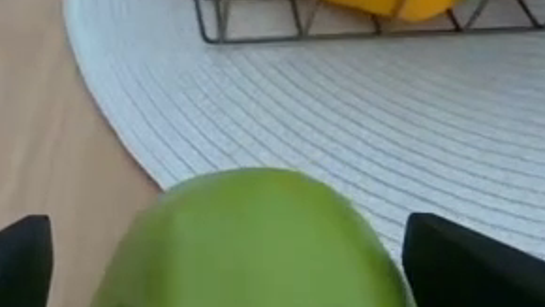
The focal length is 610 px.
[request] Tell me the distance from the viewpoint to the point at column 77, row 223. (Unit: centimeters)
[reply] approximately 14.7 centimetres
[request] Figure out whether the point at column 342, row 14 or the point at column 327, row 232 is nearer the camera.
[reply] the point at column 327, row 232
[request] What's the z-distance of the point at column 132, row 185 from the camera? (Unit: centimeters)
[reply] approximately 15.5 centimetres
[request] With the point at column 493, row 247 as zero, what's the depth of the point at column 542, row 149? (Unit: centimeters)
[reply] approximately 8.1 centimetres
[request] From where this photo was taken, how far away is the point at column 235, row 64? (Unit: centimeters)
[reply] approximately 17.9 centimetres
